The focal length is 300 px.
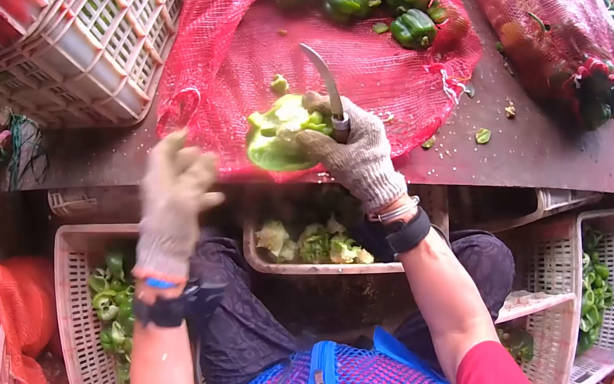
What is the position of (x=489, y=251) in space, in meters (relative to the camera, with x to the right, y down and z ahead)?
(0.245, 0.076, 0.339)

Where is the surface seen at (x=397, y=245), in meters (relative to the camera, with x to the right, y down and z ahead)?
(0.095, 0.055, 0.300)

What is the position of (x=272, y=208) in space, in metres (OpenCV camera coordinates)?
(-0.062, 0.030, 0.537)

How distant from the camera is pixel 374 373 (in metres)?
0.246

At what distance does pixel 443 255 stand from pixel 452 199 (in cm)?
53.5

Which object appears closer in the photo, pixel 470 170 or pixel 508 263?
pixel 508 263

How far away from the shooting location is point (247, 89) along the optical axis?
466 mm

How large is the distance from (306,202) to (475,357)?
0.379m

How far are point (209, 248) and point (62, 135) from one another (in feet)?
1.407

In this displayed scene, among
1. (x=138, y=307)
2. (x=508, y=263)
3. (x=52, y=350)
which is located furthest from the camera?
(x=52, y=350)

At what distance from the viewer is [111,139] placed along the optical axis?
44.8 cm

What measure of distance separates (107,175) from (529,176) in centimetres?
75.8

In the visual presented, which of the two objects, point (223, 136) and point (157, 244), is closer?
point (157, 244)

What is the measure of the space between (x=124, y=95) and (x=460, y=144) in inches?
21.68

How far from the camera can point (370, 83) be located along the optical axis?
0.460 m

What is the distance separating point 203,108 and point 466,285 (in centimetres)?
42.9

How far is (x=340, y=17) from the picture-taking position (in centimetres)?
48.9

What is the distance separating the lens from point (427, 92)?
471 mm

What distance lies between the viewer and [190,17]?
416 millimetres

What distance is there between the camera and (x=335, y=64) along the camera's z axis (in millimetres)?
459

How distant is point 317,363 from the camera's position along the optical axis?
0.263 meters

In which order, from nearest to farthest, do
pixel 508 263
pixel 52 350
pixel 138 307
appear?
pixel 138 307 < pixel 508 263 < pixel 52 350

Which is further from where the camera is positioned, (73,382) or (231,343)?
(73,382)
